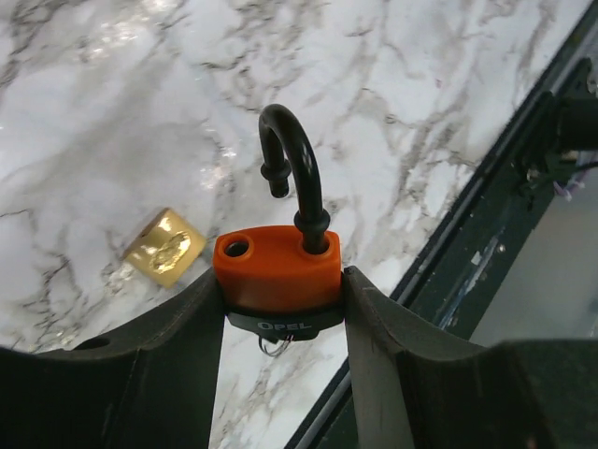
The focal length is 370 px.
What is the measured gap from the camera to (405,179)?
0.32m

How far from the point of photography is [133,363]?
0.203ft

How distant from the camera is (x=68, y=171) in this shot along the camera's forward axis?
7.08 inches

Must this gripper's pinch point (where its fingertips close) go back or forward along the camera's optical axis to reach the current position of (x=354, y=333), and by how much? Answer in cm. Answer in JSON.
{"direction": "back", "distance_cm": 4.0}

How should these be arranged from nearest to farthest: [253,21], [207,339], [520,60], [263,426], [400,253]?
1. [207,339]
2. [253,21]
3. [263,426]
4. [400,253]
5. [520,60]

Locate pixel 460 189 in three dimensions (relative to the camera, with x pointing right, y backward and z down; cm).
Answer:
(16.2, -37.3, -4.0)

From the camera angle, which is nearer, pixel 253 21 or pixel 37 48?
pixel 37 48

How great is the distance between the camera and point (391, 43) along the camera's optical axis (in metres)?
0.28

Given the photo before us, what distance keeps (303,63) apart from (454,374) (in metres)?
0.24

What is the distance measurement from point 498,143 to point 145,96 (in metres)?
0.36

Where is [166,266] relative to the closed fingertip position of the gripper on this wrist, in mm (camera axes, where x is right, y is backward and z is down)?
(-69, -54, 2)

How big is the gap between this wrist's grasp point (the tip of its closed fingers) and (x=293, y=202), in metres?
0.12

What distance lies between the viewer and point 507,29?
1.220 ft

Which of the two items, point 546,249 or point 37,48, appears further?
point 546,249

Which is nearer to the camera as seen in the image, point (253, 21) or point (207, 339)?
point (207, 339)

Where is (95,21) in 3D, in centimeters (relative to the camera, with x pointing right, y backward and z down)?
(-10.0, -17.5, -10.0)

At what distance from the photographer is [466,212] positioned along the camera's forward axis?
39.3 centimetres

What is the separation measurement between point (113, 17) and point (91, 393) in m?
0.19

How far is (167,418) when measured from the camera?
0.251 feet

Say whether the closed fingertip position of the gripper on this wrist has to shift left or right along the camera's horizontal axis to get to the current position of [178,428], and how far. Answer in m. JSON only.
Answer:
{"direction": "left", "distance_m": 0.022}

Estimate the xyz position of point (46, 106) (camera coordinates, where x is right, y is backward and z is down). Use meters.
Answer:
(-0.120, -0.170, -0.058)

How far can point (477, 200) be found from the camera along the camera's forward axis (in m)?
0.40

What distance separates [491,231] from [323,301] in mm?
364

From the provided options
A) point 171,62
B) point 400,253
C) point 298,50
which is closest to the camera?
point 171,62

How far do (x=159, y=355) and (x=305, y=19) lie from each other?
0.773ft

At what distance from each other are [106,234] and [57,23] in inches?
4.00

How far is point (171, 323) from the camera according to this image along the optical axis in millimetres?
89
